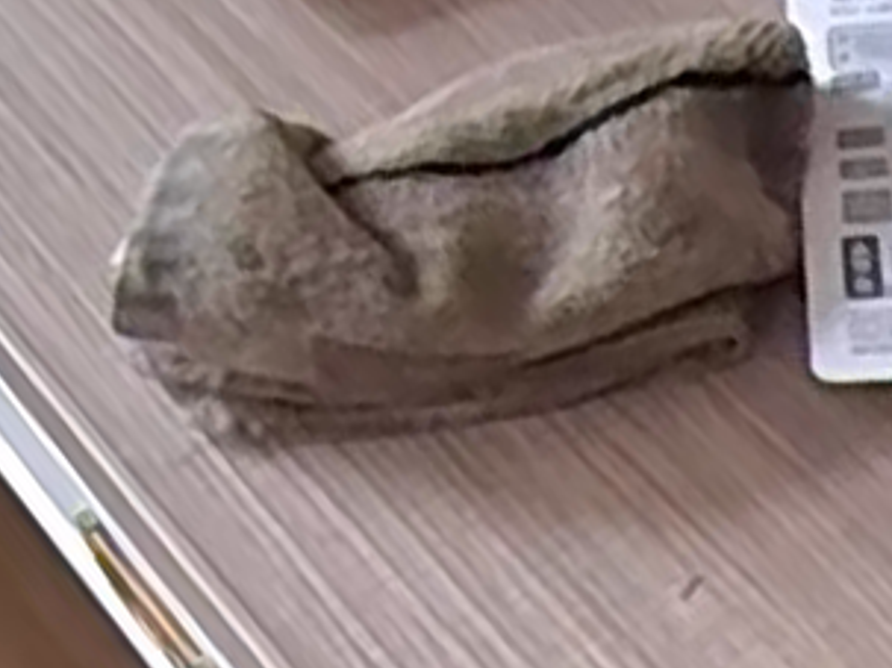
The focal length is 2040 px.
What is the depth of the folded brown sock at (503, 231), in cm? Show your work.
Endpoints: (112, 321), (800, 176)
Physical size ~ 16.6 cm
Apparent size = sqrt((800 - 112)**2 + (321 - 176)**2) = 703 px
Distance = focal length * physical size / apparent size = 2040 * 16.6 / 703 = 48.2 cm
